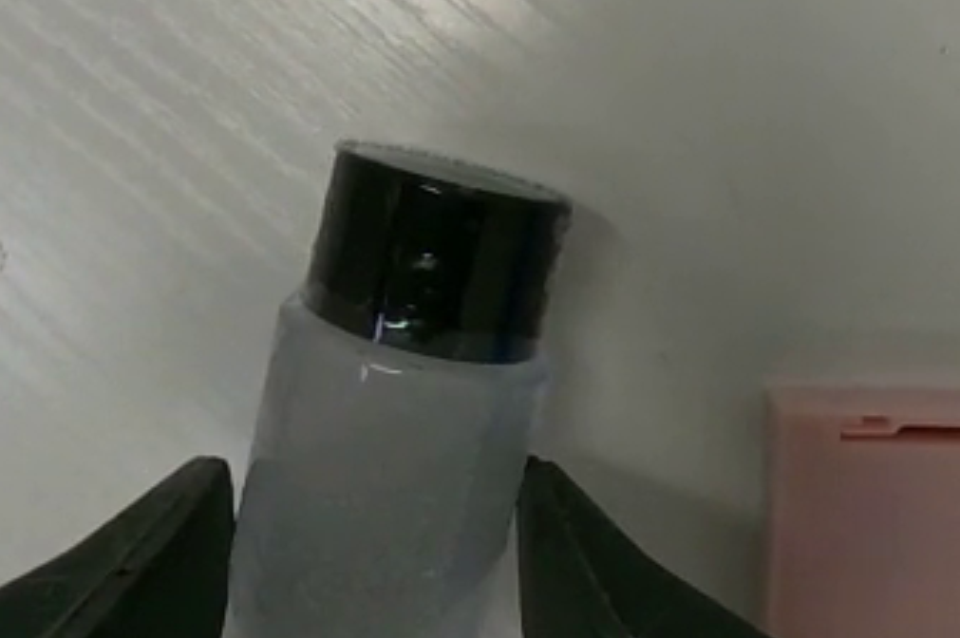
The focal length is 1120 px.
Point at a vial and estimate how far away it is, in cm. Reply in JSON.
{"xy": [405, 380], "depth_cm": 12.7}
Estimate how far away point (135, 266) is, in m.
0.159
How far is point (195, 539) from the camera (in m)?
0.124
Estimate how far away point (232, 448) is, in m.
0.164
